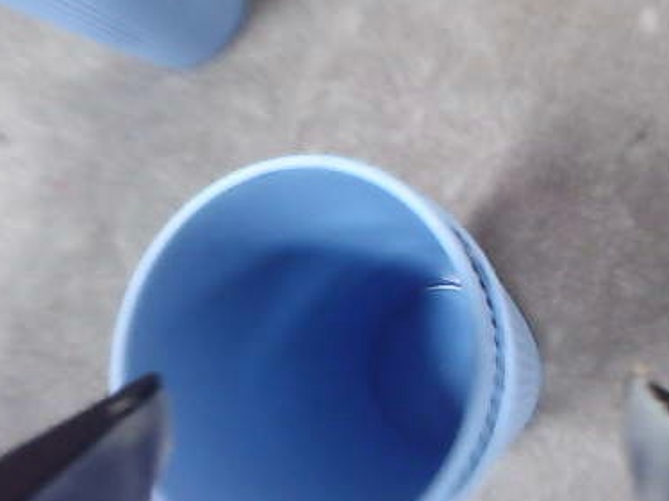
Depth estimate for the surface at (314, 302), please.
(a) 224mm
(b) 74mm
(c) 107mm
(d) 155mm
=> a
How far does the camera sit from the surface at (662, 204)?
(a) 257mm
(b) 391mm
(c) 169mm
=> a
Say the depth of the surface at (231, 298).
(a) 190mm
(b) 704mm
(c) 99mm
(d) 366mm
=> a
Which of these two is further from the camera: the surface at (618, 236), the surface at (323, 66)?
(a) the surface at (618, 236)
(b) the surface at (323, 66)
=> b
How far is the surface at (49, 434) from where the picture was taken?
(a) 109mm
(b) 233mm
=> a
